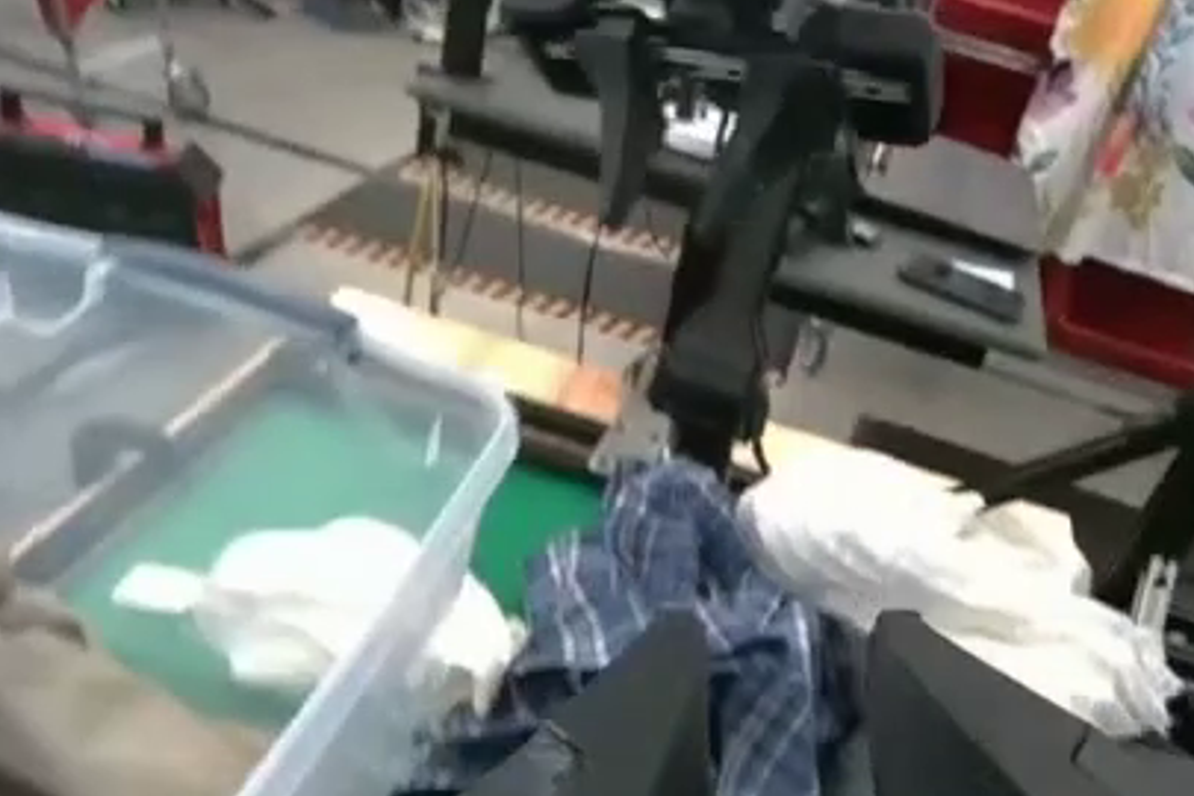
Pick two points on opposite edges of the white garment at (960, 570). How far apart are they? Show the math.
Real span ≈ 33.3 cm
Edge pixels: (757, 484), (1164, 657)
Span in the image = √((1164 − 757)² + (657 − 484)²) = 442 px
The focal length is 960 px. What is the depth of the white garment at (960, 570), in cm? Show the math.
Distance from the camera = focal length × real span / span in the image = 960 × 33.3 / 442 = 72.3 cm
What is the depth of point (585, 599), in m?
0.570
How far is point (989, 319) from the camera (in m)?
1.155
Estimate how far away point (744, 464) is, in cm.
85.0
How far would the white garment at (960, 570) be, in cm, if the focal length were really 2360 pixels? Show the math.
Distance from the camera = focal length × real span / span in the image = 2360 × 33.3 / 442 = 177.8 cm
